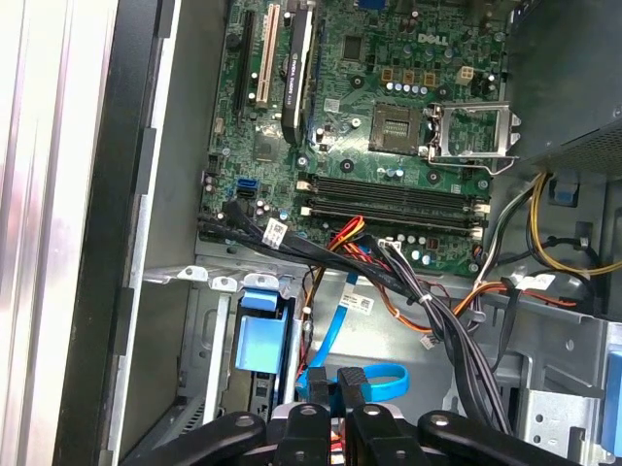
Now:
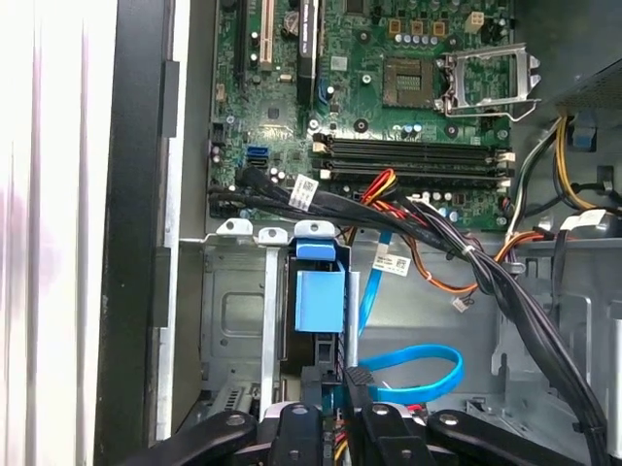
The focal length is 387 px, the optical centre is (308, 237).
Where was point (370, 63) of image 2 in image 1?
[361, 107]
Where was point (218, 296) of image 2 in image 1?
[201, 312]
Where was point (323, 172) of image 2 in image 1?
[303, 209]
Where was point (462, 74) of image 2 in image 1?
[448, 124]
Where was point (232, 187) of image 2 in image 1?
[221, 215]
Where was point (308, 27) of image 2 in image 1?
[294, 81]
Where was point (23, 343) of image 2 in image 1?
[27, 335]
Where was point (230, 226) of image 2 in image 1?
[189, 272]
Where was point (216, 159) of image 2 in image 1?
[208, 188]
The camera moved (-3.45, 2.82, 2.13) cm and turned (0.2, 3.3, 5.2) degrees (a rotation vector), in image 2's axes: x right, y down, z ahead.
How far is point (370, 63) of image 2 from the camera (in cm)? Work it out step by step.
Match in image 1: (361, 107)
Lens distortion: small
Without the rotation = (361, 107) rotated by (-0.2, -3.3, -5.2) degrees = (327, 106)
Shift in x = 327 − 370 = -43 px
Pixels from centre = 327 − 308 = 19 px
Depth = (focal length × move right − pixels from centre × move ahead) / shift = (387 × (-3.45) − 19 × 2.13) / (-43) = (-1335.15 − 40.47) / (-43) = -1375.62 / (-43) = 32.0 cm
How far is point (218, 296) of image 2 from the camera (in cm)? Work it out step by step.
Match in image 1: (201, 312)
Lens distortion: small
Without the rotation = (201, 312) rotated by (-0.2, -3.3, -5.2) degrees = (184, 325)
Shift in x = 184 − 218 = -34 px
Pixels from centre = 184 − 308 = -124 px
Depth = (focal length × move right − pixels from centre × move ahead) / shift = (387 × (-3.45) − (-124) × 2.13) / (-34) = (-1335.15 − (-264.12)) / (-34) = -1071.03 / (-34) = 31.5 cm
